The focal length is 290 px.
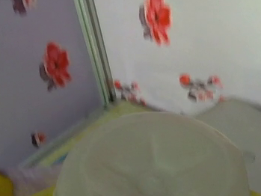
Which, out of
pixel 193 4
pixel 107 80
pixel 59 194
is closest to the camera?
pixel 59 194

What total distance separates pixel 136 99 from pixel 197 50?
0.876 ft

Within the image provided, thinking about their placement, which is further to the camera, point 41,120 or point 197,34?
point 41,120

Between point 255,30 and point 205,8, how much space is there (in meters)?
0.10

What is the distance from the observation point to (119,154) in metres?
0.08

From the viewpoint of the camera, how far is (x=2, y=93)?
2.104 feet

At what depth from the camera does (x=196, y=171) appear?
0.233 feet

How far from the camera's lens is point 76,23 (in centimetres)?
72.5

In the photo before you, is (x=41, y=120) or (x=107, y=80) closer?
(x=41, y=120)

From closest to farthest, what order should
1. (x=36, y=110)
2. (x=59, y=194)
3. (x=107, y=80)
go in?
(x=59, y=194), (x=36, y=110), (x=107, y=80)

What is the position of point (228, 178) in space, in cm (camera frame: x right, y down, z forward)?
(2.3, 1.9, 6.8)

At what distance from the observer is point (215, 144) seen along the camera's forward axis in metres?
0.08

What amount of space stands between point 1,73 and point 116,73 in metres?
0.29

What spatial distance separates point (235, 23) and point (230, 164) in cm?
46.0

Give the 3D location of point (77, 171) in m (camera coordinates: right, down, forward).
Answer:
(-0.013, 0.018, 0.072)

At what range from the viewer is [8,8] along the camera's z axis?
1.962 feet

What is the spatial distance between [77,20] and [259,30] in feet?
1.44

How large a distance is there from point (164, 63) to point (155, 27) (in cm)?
8.3

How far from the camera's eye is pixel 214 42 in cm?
52.9

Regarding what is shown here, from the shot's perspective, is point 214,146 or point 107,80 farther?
point 107,80

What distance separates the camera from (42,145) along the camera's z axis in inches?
29.75

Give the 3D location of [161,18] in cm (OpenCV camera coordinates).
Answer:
(6.4, -16.1, 58.6)

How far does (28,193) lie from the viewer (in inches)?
7.50
